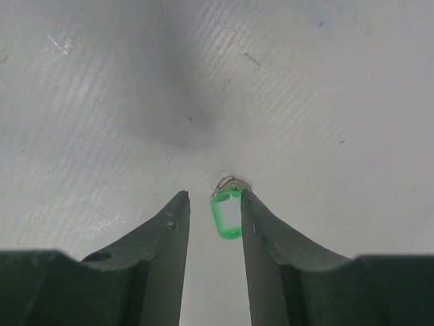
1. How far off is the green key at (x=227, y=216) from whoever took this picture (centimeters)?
21.5 centimeters
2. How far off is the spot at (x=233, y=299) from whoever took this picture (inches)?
11.2 inches
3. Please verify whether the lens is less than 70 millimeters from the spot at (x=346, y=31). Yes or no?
no
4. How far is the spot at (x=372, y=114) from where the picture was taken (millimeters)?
191 millimeters
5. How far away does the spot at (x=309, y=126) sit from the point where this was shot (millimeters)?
185 millimeters
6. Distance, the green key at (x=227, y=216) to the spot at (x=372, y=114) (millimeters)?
115 millimeters
